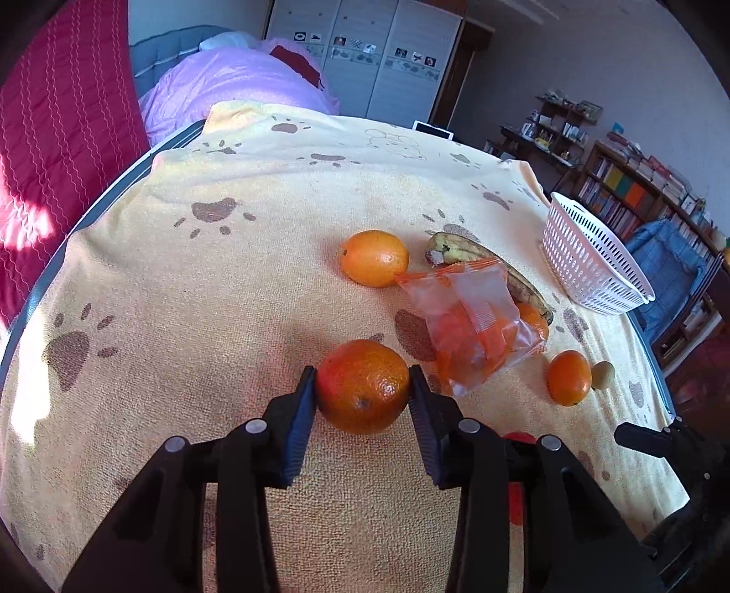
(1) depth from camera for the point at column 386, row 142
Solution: ~41.2cm.
